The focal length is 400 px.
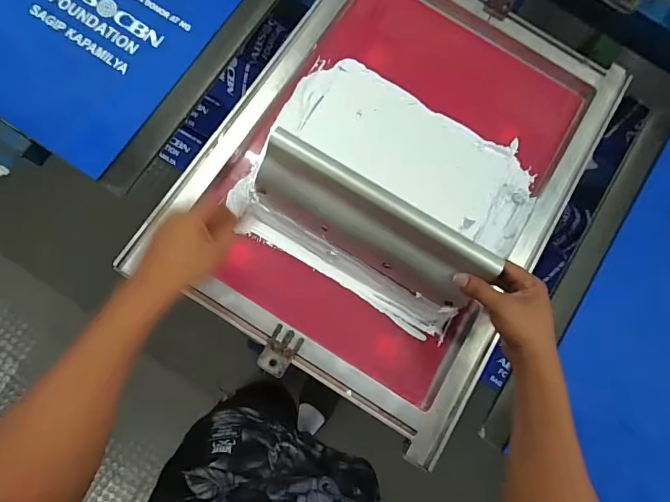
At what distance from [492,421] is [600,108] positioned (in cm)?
49.1

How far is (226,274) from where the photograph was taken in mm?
556

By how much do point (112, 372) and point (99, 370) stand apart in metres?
0.012

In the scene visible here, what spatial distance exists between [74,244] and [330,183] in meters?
1.378

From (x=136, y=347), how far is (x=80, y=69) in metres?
0.486

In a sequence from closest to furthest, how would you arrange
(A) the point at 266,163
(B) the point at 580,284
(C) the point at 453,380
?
(A) the point at 266,163, (C) the point at 453,380, (B) the point at 580,284

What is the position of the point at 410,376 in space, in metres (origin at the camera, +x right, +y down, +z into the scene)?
(0.104, 0.175, 0.565)

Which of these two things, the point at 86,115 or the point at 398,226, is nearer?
the point at 398,226

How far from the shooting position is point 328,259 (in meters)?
0.552

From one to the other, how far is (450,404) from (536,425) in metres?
0.131

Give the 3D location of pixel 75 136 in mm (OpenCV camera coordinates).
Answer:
(-385, -171, 571)

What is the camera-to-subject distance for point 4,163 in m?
0.570

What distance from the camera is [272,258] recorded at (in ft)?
1.850

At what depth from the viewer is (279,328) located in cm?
51.4

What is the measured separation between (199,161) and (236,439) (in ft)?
1.273

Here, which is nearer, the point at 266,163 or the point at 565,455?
the point at 565,455

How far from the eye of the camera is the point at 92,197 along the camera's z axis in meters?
1.405

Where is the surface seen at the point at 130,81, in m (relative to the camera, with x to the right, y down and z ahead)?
(-0.314, -0.260, 0.594)

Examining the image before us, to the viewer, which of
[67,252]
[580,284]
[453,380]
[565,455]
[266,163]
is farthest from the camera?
[67,252]

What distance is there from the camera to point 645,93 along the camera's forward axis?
1003 mm

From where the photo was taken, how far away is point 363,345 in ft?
1.841

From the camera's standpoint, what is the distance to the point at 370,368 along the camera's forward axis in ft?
1.830
